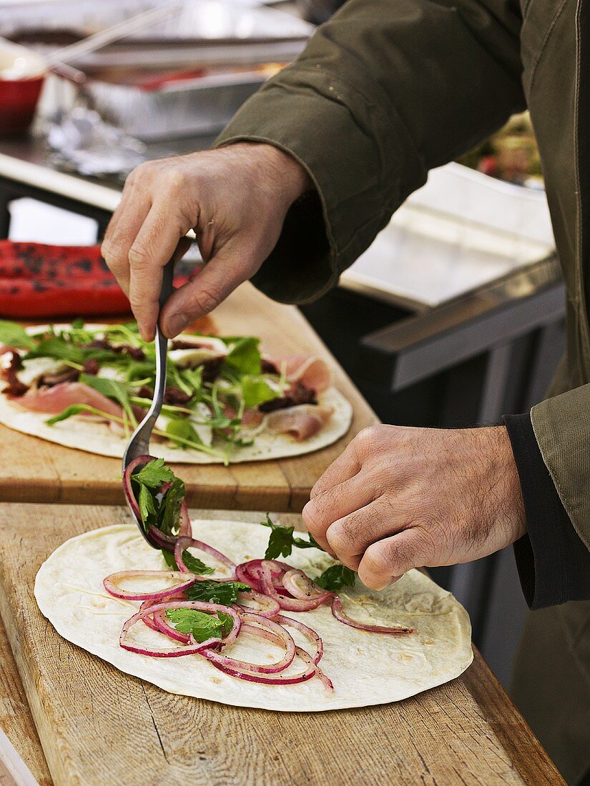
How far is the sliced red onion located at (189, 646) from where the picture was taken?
About 753 mm.
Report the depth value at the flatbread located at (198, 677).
About 735 mm.
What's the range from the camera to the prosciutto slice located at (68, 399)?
About 986 mm.
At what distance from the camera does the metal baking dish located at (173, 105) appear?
About 1666 mm.
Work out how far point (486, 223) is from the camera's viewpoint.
About 1561 mm.
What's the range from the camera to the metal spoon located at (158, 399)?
About 872 mm.
